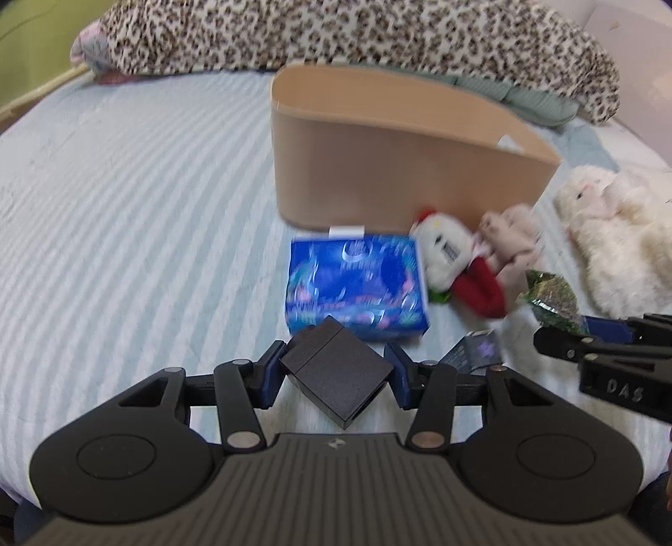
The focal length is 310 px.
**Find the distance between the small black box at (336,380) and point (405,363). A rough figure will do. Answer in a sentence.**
A string stretched from the small black box at (336,380) to point (405,363) would measure 3 cm.

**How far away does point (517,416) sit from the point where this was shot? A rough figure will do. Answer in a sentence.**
From the lens, point (517,416) is about 6 cm away.

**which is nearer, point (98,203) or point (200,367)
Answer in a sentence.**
Of point (98,203) and point (200,367), the lower depth value goes to point (200,367).

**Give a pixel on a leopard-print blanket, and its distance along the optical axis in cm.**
(336,33), 53 cm

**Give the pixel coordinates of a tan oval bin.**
(399,167)

